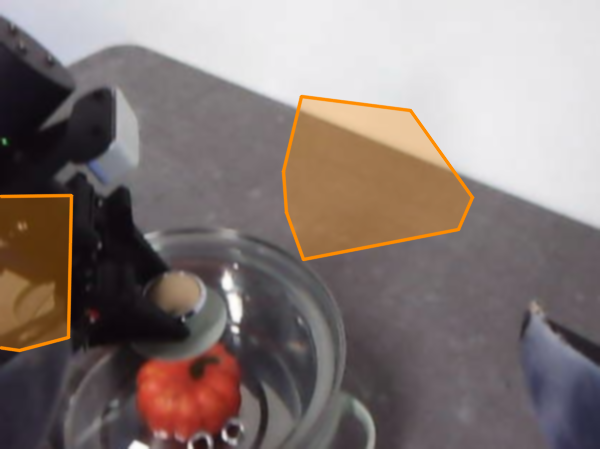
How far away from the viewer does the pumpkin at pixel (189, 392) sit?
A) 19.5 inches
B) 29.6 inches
A
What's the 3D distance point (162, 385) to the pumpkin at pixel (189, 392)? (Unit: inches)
0.9 inches
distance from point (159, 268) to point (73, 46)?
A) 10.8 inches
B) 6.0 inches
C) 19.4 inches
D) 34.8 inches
D
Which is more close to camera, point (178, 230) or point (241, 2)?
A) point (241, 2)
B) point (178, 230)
B
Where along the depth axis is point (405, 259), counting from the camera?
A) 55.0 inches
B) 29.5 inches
B
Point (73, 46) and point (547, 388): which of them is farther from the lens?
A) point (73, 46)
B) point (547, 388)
A
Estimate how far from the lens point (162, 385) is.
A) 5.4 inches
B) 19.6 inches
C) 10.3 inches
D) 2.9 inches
B
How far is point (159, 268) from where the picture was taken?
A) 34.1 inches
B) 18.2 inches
B
